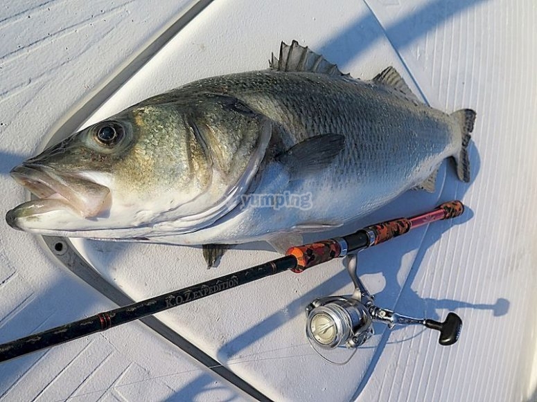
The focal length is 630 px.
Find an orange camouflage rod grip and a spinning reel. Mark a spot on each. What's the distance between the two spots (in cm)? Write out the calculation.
Orange camouflage rod grip: pixel (368, 236), depth ≈ 75.7 cm
Spinning reel: pixel (361, 317), depth ≈ 73.8 cm
Gap in the image plane ≈ 9.6 cm
Depth gap = 75.7 − 73.8 = 1.9 cm
Distance = √(gap in the image plane² + depth gap²) = √(9.6² + 1.9²) = 9.8 cm
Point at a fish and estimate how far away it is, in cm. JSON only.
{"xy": [244, 158], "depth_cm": 58.6}
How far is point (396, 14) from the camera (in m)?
0.915
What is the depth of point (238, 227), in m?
0.617
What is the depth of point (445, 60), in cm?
96.4
